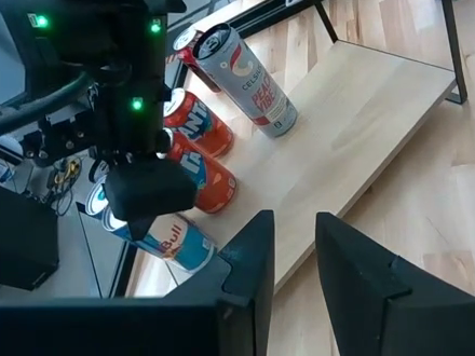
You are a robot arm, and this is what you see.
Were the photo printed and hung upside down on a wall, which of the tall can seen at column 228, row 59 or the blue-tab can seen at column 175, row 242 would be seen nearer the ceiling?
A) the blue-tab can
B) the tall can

A) the blue-tab can

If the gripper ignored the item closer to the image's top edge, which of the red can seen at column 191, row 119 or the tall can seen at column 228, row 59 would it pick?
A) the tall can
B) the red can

B) the red can

